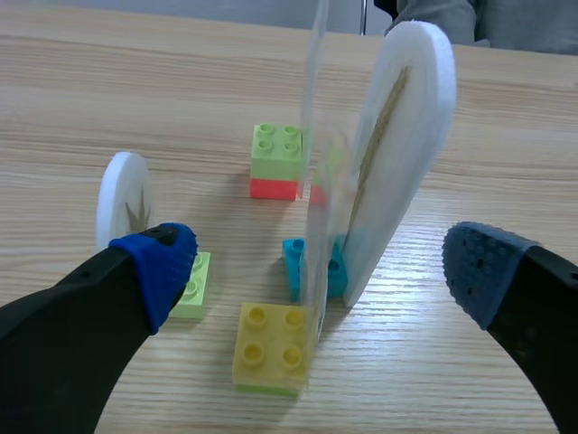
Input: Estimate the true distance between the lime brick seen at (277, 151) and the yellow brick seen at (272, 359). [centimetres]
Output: 12.4
